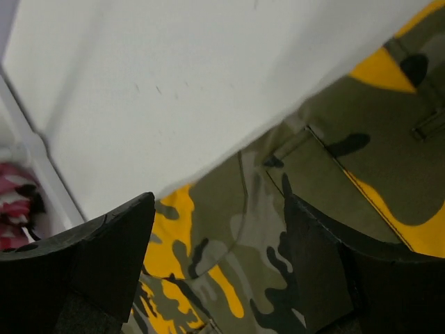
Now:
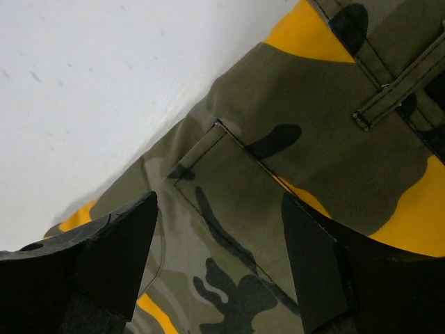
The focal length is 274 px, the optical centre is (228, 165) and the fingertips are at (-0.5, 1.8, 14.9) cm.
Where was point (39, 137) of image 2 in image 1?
[152, 134]
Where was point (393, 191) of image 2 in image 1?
[442, 190]
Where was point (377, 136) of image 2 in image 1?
[430, 146]
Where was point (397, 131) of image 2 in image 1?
out of view
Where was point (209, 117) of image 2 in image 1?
[300, 124]
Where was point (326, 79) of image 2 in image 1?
[392, 103]
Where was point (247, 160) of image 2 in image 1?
[326, 157]
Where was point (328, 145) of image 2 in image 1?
[390, 151]
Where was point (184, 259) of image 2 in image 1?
[259, 235]
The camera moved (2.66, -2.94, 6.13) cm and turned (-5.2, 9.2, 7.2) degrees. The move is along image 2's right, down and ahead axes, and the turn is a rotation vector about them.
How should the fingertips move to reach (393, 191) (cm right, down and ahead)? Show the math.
In image 1: (442, 190)
Lens distortion: small
With the camera's turn undone = (442, 190) rotated by (5.2, -9.2, -7.2) degrees = (378, 142)
Shift in y = 142 - 191 = -49 px
Pixels from centre = 142 - 165 = -23 px
Depth = (focal length * move down - pixels from centre * move ahead) / shift = (274 * (-2.94) - (-23) * 6.13) / (-49) = (-805.56 - (-140.99)) / (-49) = -664.57 / (-49) = 13.6 cm
Right of the camera = (x - centre x) * depth / focal length = (393 - 228) * 13.6 / 274 = 8.2 cm
Down from the camera = (y - centre y) * depth / focal length = (191 - 165) * 13.6 / 274 = 1.3 cm
From the fingertips = (right, down, depth) - fingertips = (8.2, 1.3, 13.6) - (-0.5, 1.8, 14.9) = (8.7, -0.5, -1.3) cm
Between the fingers? no
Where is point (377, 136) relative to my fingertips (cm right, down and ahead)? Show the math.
In image 1: (430, 146)
Lens distortion: small
With the camera's turn undone = (430, 146) rotated by (5.2, -9.2, -7.2) degrees = (366, 103)
Shift in y = 103 - 136 = -33 px
Pixels from centre = 103 - 165 = -62 px
Depth = (focal length * move down - pixels from centre * move ahead) / shift = (274 * (-2.94) - (-62) * 6.13) / (-33) = (-805.56 - (-380.06)) / (-33) = -425.5 / (-33) = 12.9 cm
Right of the camera = (x - centre x) * depth / focal length = (377 - 228) * 12.9 / 274 = 7.0 cm
Down from the camera = (y - centre y) * depth / focal length = (136 - 165) * 12.9 / 274 = -1.4 cm
From the fingertips = (right, down, depth) - fingertips = (7.0, -1.4, 12.9) - (-0.5, 1.8, 14.9) = (7.5, -3.2, -2.0) cm
Between the fingers? no
